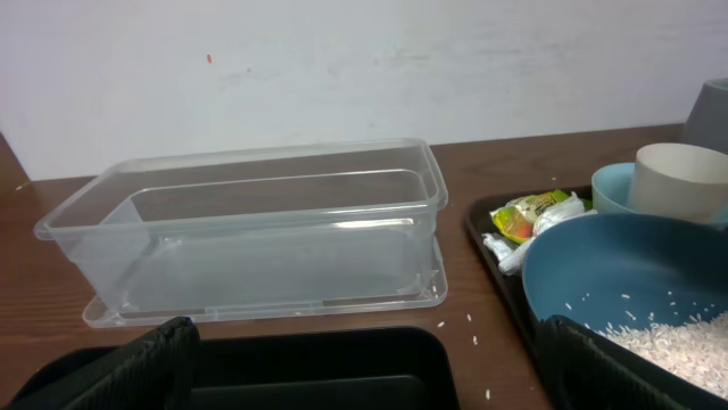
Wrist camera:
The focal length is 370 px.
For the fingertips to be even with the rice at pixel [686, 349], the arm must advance 0.115 m.
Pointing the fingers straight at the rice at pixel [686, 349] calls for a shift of 0.223 m to the right and 0.129 m down.
